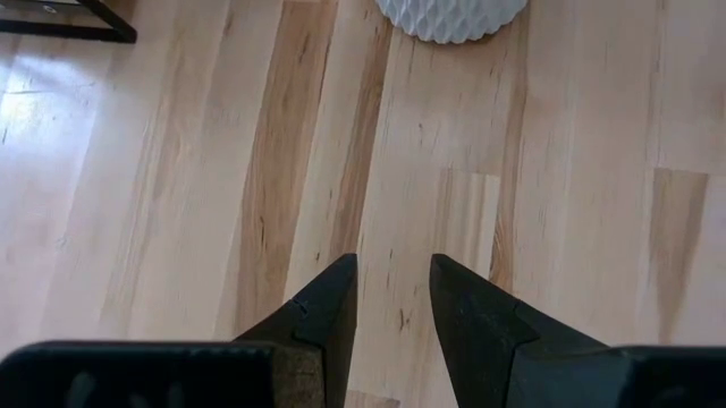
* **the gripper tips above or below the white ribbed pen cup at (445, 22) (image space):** below
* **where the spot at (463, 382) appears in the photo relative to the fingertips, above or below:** below
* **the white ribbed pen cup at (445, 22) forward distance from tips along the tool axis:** 16.4cm
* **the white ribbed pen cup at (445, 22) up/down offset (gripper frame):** up: 8.7cm
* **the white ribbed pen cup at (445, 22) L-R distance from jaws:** right: 4.0cm
